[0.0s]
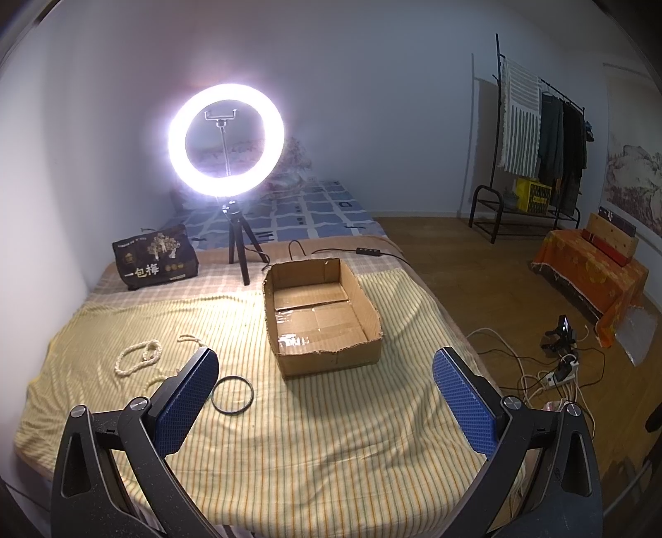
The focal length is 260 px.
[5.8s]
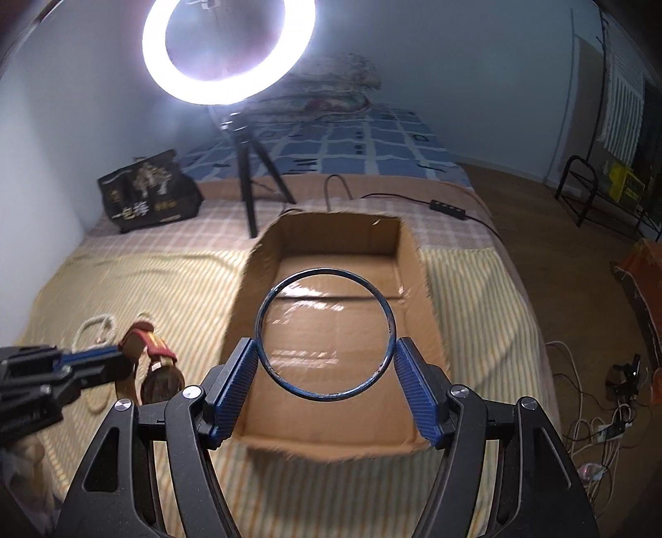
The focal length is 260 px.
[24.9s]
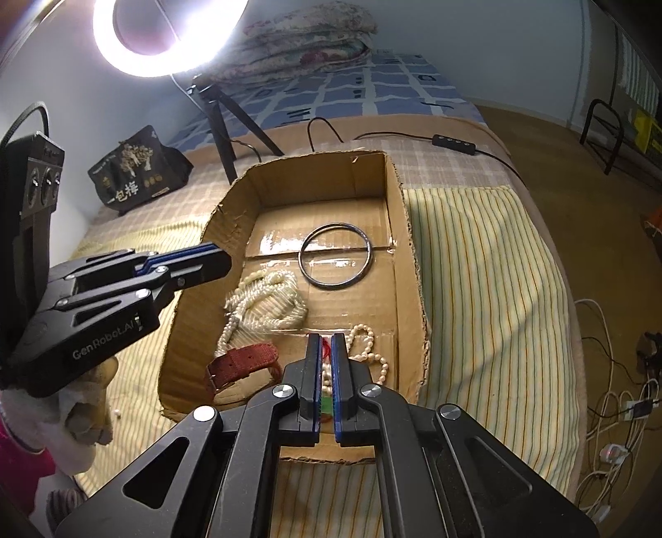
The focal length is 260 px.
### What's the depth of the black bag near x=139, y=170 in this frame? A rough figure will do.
371 millimeters

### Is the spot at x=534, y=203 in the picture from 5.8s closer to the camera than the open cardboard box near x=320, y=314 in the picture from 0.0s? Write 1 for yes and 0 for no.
0

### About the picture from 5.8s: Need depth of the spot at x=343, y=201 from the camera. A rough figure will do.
448 millimeters

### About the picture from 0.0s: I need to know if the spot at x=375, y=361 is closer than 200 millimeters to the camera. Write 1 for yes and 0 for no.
0

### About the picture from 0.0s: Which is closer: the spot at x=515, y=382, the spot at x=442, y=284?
the spot at x=515, y=382

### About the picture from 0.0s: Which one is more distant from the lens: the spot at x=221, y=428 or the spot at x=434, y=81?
the spot at x=434, y=81

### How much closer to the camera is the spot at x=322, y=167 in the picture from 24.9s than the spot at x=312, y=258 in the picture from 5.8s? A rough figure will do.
81 millimeters

